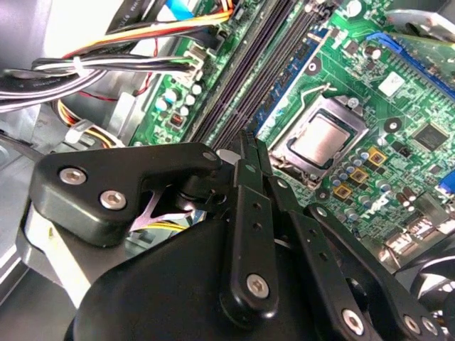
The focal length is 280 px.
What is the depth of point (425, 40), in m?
0.126
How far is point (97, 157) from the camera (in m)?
0.086
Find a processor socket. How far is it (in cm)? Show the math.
Location: (324, 131)
Edge pixels: (286, 171), (348, 106)
Size in pixels = sqrt((348 - 286)^2 + (171 - 106)^2) = 90 px
Physical size: about 6.5 cm
Depth = focal length * physical size / size in pixels = 280 * 6.5 / 90 = 20.2 cm
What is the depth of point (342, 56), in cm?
18.0
